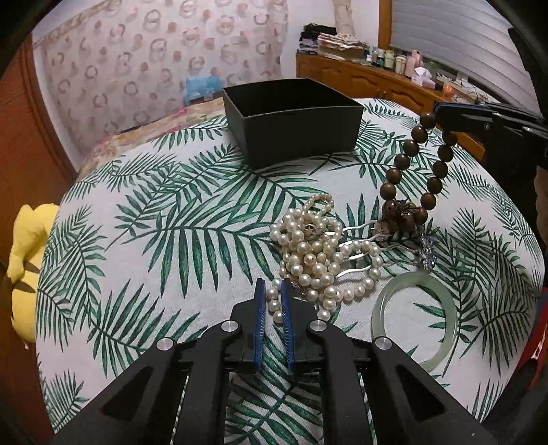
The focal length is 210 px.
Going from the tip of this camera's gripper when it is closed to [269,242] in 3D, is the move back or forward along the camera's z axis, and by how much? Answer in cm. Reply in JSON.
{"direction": "forward", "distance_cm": 2.1}

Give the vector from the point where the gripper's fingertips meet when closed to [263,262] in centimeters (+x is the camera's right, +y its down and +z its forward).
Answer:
(-0.7, -1.5, 1.2)

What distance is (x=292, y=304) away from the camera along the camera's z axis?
9.6 centimetres

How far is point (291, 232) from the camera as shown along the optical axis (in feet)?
0.437

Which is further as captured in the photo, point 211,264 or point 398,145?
point 398,145

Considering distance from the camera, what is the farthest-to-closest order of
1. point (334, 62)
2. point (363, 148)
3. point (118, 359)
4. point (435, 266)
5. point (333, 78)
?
point (333, 78)
point (334, 62)
point (363, 148)
point (435, 266)
point (118, 359)

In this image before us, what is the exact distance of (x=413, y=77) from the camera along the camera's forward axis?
0.815m

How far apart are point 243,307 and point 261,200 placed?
103mm

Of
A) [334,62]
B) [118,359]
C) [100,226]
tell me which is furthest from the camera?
[334,62]

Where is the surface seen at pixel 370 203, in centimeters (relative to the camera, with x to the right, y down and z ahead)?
(8.6, -2.7, 17.2)

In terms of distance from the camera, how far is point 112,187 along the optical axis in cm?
20.7

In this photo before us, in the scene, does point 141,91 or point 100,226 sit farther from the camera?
point 141,91

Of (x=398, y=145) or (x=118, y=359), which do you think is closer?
(x=118, y=359)

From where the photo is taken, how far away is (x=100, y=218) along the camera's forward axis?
0.175 m

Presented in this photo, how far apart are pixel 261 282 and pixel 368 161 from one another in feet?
0.585

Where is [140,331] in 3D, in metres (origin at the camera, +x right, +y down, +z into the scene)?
(-0.091, 0.067, 0.112)

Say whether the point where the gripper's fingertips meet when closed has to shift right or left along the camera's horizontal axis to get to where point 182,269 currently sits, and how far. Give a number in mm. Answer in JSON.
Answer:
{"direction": "left", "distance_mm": 66}

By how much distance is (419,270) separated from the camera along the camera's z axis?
0.430ft

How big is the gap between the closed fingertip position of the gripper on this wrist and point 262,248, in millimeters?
32

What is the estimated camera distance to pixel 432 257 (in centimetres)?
13.5

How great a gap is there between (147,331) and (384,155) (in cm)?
28.8

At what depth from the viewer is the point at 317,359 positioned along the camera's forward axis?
65mm

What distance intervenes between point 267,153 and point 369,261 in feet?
0.430

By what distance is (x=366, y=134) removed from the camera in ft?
0.812

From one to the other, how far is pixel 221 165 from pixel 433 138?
13.79 inches

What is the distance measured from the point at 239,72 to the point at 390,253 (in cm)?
211.7

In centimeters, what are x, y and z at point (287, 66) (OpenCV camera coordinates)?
(14.3, -170.9, 166.6)
